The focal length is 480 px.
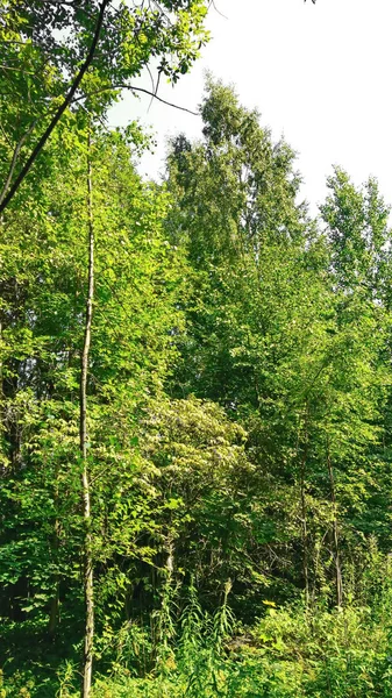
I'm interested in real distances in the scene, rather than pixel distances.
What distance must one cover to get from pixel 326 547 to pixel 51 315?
21.2ft

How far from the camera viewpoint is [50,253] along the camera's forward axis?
6.91 metres

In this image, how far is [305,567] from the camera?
690cm

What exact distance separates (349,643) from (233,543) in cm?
302

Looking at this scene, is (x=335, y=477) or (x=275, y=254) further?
(x=275, y=254)

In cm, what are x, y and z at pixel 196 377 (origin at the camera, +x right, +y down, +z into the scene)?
(0, 68, 1138)

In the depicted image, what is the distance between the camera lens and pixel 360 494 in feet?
30.8

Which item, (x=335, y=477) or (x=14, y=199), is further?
(x=335, y=477)

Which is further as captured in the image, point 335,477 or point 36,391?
point 36,391

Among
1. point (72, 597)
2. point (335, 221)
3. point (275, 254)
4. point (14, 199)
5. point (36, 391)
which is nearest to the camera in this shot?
point (14, 199)

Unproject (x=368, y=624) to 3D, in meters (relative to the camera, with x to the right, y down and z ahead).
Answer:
(2.12, 3.38, 5.88)

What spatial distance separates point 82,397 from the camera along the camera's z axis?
4.28 m

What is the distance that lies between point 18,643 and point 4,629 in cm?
46

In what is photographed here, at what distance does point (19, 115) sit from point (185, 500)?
5.93 m

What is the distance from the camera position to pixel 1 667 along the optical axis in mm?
6805

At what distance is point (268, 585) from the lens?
762 centimetres

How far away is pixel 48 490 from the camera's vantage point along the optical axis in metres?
6.32

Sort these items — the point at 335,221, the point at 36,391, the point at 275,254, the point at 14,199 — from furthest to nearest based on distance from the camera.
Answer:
the point at 335,221 > the point at 275,254 > the point at 36,391 > the point at 14,199

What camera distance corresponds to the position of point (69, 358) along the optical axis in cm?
877

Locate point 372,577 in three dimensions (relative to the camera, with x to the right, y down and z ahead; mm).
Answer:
(2736, 3537, 7391)

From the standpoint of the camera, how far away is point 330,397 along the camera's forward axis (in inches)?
278

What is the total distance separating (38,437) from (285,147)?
15566 mm

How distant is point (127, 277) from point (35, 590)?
25.1 ft
